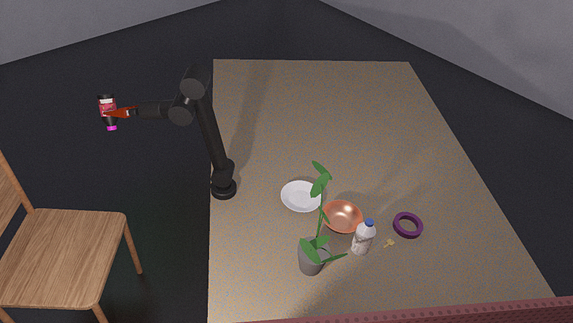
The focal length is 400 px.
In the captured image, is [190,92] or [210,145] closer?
[190,92]

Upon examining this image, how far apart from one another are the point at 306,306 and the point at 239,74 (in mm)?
1366

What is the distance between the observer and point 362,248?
140.3cm

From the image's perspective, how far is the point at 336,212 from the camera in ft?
5.106

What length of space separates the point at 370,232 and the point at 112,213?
1123 millimetres

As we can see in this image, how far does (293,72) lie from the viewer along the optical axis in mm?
2270

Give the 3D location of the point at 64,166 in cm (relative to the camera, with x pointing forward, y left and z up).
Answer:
(252.8, 140.7, -3.5)

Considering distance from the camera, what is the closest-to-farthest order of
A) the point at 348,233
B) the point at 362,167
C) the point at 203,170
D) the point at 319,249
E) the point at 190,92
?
the point at 190,92 → the point at 319,249 → the point at 348,233 → the point at 362,167 → the point at 203,170

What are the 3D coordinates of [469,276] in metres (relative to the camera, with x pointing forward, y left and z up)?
(1.411, -0.647, -0.407)

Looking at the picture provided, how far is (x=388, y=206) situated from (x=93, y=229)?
4.052 ft

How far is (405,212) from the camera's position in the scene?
1566mm

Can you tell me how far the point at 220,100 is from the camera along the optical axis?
6.626ft

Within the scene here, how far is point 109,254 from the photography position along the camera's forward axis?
160.6cm

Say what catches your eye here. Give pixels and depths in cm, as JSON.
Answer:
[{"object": "plate", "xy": [299, 197], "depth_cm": 160.2}, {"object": "bottle", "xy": [107, 106], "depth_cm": 132.7}, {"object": "bowl", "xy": [342, 216], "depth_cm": 154.9}]

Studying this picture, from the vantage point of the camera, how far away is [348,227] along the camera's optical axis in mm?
1515

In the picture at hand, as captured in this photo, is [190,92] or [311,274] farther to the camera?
[311,274]

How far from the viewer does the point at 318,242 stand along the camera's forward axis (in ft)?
4.050

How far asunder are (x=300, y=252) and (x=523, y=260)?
33.63 inches
